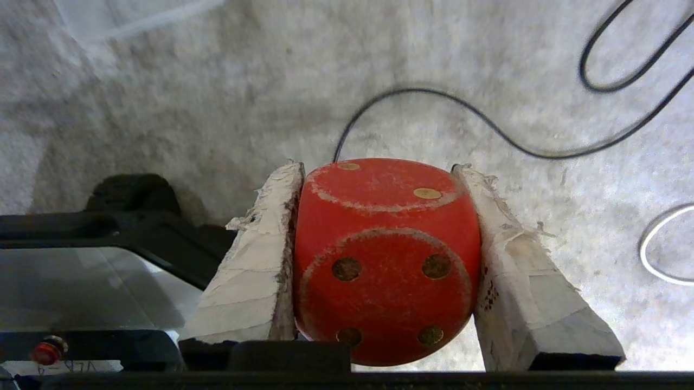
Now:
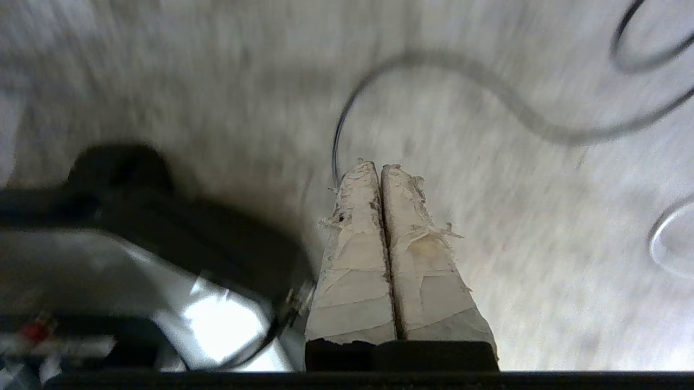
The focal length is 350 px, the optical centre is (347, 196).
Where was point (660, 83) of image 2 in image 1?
[626, 104]
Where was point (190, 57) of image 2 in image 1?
[200, 96]
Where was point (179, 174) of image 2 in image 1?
[188, 203]
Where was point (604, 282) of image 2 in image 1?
[600, 296]
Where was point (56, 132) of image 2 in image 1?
[74, 167]
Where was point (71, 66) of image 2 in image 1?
[92, 107]
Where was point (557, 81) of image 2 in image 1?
[533, 106]
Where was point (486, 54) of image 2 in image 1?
[467, 85]
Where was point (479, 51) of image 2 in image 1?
[461, 81]
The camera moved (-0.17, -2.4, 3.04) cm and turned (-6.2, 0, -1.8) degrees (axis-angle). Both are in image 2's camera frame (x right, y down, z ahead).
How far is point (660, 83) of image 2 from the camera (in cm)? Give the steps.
Same point in image 1: (626, 104)
Lens distortion: small
Corrected for the turn = (626, 104) rotated by (6.2, 0, 1.8) degrees = (639, 71)
Shift in x = 639 − 660 = -21 px
Pixels from centre = 639 − 347 = 292 px
Depth = (focal length × move right − pixels from centre × move ahead) / shift = (350 × (-0.17) − 292 × 3.04) / (-21) = (-59.5 − 887.68) / (-21) = -947.18 / (-21) = 45.1 cm
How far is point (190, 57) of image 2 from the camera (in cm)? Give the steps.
Same point in image 1: (200, 96)
Lens distortion: small
Corrected for the turn = (200, 96) rotated by (6.2, 0, 1.8) degrees = (198, 49)
Shift in x = 198 − 190 = 8 px, too small to triangulate
Depth ≈ 46.0 cm
